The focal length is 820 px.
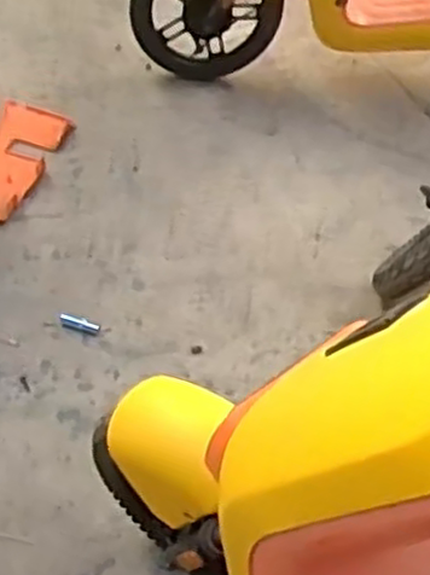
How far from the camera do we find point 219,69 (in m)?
2.24

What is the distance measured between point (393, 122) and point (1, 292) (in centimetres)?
118.3

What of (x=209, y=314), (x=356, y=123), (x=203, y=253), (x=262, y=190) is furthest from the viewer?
(x=356, y=123)

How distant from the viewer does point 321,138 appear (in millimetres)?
2154

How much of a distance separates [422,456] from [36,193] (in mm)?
1483

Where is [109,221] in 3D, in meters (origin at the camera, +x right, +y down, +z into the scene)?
(-0.228, -0.140, 1.755)

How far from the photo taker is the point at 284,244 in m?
1.77

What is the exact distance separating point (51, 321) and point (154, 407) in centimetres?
60.0

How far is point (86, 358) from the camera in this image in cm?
145.3

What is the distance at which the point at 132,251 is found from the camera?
169.9 cm

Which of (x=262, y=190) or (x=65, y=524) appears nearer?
(x=65, y=524)

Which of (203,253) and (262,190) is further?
(262,190)

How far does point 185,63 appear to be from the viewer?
221.7 centimetres

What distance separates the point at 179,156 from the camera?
1973mm

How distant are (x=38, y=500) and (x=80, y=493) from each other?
68 millimetres

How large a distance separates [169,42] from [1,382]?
3.704 feet

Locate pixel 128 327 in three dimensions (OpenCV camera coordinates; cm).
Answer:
(-16.2, 7.7, 152.3)

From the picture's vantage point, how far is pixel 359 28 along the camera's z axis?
204.9 cm

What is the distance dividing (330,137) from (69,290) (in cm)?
90.9

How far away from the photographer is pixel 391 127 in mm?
2195

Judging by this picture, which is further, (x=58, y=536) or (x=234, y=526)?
(x=58, y=536)

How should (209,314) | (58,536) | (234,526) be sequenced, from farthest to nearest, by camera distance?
(209,314) → (58,536) → (234,526)

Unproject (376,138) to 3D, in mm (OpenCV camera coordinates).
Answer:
(414, -383, 2163)
